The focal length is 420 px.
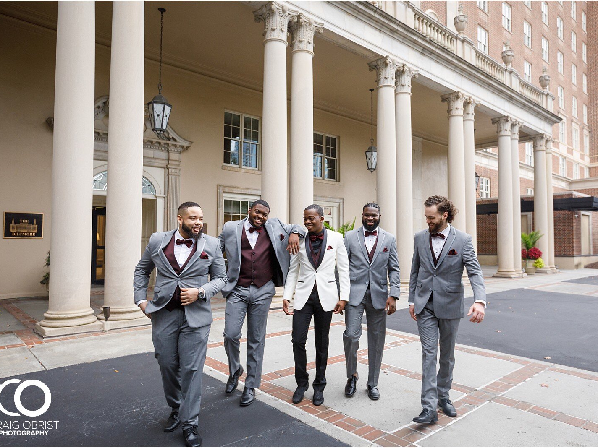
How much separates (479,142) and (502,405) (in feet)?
72.9

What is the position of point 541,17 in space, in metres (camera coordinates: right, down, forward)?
(18.59, -15.85, 32.00)

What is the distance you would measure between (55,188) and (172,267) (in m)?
4.52

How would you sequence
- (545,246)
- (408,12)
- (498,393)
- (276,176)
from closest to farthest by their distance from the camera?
(498,393) < (276,176) < (408,12) < (545,246)

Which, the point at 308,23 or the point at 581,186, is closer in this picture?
the point at 308,23

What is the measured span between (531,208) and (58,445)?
26.4m

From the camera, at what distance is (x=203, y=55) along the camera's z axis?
1347cm

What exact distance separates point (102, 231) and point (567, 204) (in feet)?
75.9

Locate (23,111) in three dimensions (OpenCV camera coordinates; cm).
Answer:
(-699, -285, 1098)

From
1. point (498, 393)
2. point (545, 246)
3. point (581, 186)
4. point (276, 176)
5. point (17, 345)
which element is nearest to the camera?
point (498, 393)

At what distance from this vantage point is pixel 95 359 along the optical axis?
556cm

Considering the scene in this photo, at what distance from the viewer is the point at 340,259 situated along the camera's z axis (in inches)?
172

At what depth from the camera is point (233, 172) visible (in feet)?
49.0

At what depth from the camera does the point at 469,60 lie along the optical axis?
16117 mm

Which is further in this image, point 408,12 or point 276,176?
point 408,12

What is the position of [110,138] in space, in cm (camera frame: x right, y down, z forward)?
(-328, -149, 748)

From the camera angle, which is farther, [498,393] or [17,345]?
[17,345]

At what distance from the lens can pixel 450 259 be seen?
3927 millimetres

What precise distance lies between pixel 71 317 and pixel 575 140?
42.5m

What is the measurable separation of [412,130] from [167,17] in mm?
14096

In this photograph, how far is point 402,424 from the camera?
363cm

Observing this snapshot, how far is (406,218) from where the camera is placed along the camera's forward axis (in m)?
12.6

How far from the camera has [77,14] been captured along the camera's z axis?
7128 millimetres
